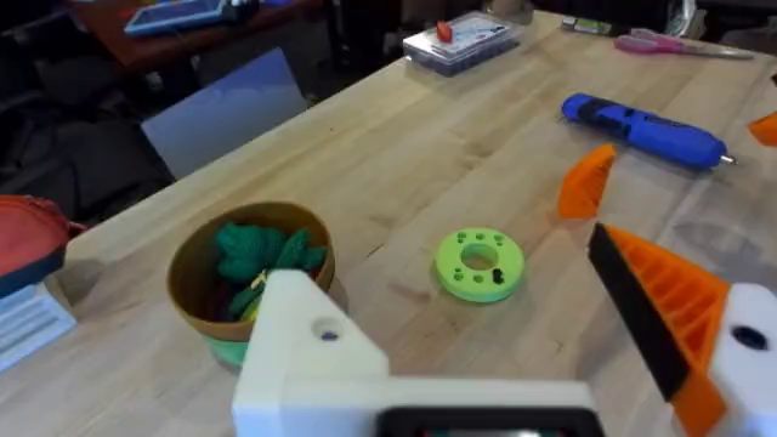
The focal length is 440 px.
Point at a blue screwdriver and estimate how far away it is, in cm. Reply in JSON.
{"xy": [668, 138], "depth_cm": 54.2}
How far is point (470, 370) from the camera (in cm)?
38.3
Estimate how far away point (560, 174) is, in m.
0.566
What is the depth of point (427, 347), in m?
0.403
